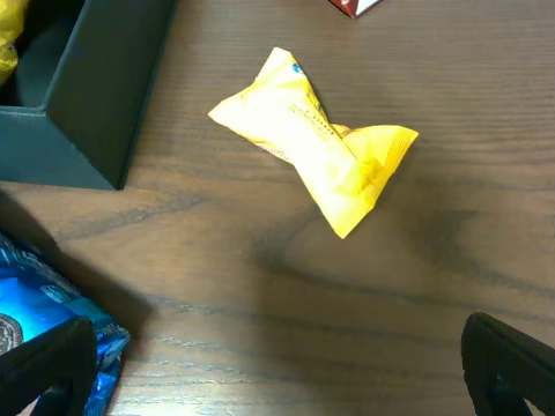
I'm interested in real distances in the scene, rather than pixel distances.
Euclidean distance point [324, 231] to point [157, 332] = 10.4 centimeters
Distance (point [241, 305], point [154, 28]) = 19.9 centimeters
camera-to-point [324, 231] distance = 21.4 centimeters
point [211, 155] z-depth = 23.3 centimeters
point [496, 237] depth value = 21.1 centimeters
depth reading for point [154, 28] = 25.9 centimeters
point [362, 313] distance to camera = 19.6 centimeters
